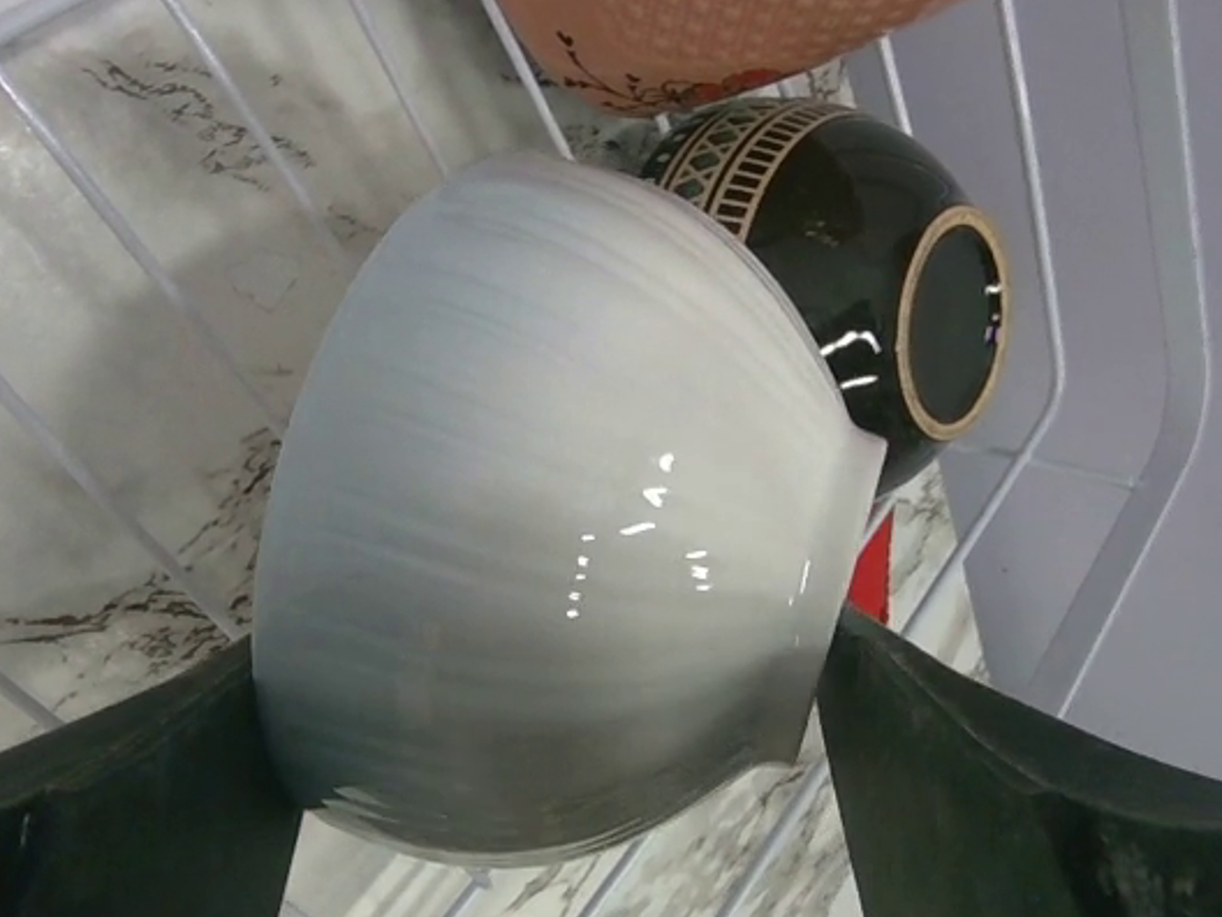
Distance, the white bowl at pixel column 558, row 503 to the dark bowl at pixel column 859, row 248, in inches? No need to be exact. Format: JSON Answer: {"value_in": 5}
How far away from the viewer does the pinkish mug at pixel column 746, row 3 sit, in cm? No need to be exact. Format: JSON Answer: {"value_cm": 16}
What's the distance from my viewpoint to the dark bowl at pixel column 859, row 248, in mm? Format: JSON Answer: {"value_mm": 189}
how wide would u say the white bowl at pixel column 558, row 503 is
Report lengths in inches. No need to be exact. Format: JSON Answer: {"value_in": 3}
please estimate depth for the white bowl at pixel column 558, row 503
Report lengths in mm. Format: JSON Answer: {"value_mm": 101}
